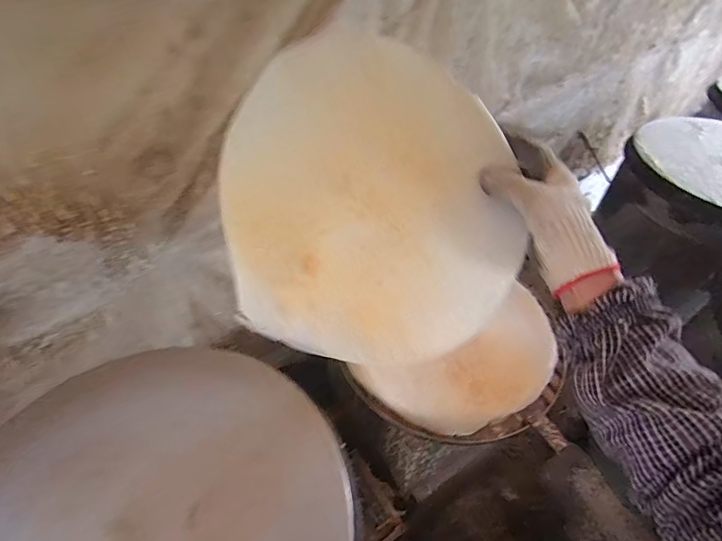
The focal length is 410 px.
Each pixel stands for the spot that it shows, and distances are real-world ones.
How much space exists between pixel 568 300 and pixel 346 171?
0.825 ft

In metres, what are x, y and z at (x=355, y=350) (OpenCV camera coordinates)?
(-0.006, 0.104, 0.530)

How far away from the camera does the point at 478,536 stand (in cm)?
112.5

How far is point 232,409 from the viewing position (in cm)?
45.8

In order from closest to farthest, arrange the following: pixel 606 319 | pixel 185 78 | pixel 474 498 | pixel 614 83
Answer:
pixel 606 319
pixel 185 78
pixel 614 83
pixel 474 498

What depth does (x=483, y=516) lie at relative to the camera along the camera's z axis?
1.141m

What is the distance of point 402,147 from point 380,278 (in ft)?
0.482

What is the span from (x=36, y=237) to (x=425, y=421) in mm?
570

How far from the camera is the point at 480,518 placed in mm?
1142

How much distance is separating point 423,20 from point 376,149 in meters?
0.316

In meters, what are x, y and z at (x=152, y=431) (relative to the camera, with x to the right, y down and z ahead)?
(-0.223, 0.172, 0.436)

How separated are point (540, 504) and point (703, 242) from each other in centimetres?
78.1

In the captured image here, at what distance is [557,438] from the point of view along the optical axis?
0.602 metres

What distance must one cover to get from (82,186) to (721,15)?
1550 mm

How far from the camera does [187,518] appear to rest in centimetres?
39.2

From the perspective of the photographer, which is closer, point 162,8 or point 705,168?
point 162,8

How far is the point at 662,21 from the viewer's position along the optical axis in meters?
0.986

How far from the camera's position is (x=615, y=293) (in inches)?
12.77

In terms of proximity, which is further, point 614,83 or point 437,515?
point 437,515

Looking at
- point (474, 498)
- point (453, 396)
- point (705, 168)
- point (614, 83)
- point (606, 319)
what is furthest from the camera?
point (474, 498)

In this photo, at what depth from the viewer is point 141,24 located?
0.425 m

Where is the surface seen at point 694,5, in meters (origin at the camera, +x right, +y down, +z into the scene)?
(0.829, -0.659, 1.014)

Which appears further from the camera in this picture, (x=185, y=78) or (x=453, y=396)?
(x=453, y=396)
